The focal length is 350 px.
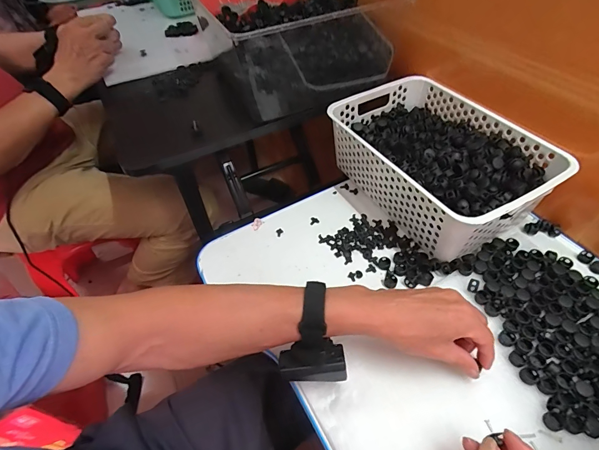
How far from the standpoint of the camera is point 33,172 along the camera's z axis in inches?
26.54

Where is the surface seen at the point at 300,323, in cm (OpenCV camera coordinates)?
(0.1, 9.8, 34.3)

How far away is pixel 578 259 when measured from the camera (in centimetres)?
48.3

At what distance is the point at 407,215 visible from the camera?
0.490 m

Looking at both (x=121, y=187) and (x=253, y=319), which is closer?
(x=253, y=319)

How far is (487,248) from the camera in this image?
0.479m

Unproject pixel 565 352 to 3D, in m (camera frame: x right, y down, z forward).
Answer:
(0.293, 0.140, 0.384)

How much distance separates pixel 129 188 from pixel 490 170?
66.3 centimetres

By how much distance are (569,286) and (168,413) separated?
548 mm

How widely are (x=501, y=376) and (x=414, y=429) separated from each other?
114 millimetres

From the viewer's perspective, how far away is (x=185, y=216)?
72.4 cm

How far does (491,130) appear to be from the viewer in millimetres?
534

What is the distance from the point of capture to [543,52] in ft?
1.428

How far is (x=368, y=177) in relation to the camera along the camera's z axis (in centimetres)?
54.1

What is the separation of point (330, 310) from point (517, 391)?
0.222 m

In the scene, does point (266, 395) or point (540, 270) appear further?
point (266, 395)

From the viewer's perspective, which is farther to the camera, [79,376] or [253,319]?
[253,319]

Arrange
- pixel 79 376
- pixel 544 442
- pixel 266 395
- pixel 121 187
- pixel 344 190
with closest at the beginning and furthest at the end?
pixel 79 376 < pixel 544 442 < pixel 266 395 < pixel 344 190 < pixel 121 187

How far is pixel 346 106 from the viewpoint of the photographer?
0.580 meters

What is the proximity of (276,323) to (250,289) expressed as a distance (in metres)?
0.045

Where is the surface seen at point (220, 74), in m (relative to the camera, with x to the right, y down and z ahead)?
(-0.152, -0.290, 0.662)

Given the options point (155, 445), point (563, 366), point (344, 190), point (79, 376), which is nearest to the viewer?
point (79, 376)

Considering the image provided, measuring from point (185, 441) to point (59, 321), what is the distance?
10.74 inches
